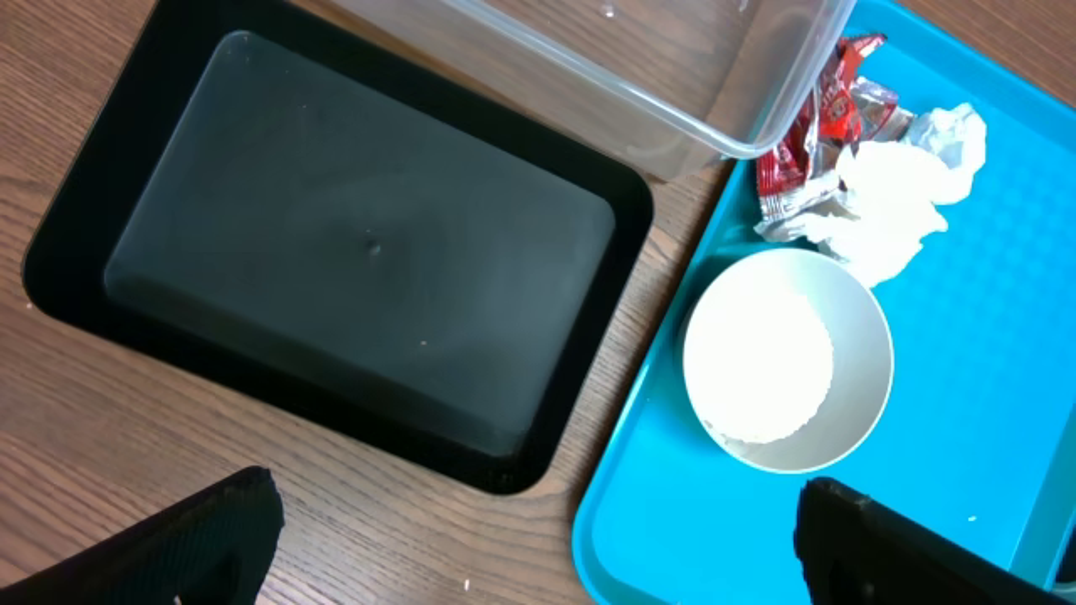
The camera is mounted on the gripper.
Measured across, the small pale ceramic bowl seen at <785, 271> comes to 4.6 inches.
